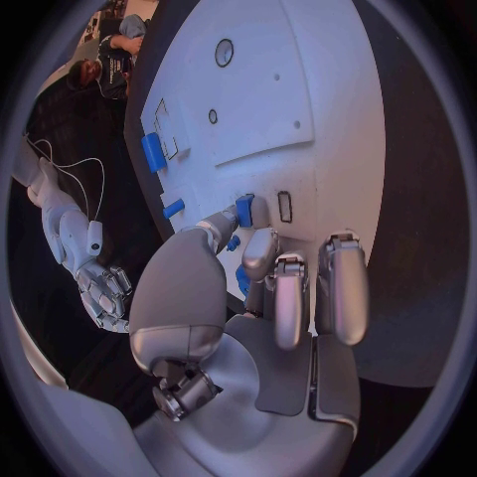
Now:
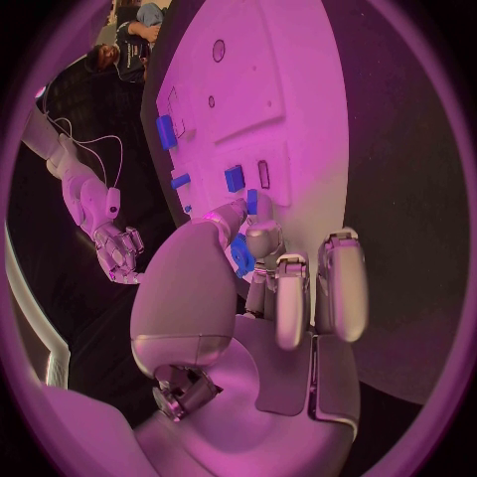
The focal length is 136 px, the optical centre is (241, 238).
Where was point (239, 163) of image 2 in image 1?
[252, 192]
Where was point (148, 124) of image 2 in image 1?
[132, 143]
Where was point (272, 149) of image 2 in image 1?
[297, 179]
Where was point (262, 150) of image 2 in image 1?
[284, 179]
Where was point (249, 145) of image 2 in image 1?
[266, 172]
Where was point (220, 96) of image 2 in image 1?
[225, 110]
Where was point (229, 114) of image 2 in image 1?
[238, 133]
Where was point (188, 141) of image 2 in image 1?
[180, 162]
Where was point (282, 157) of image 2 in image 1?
[310, 188]
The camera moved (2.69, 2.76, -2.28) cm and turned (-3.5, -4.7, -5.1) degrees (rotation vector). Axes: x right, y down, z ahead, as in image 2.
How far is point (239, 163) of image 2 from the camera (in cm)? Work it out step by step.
Same point in image 1: (252, 192)
Lens distortion: too large to triangulate
Estimated depth ≈ 15.0 cm
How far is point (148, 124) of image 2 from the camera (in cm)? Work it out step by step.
Same point in image 1: (132, 143)
Lens distortion: too large to triangulate
Estimated depth ≈ 35.4 cm
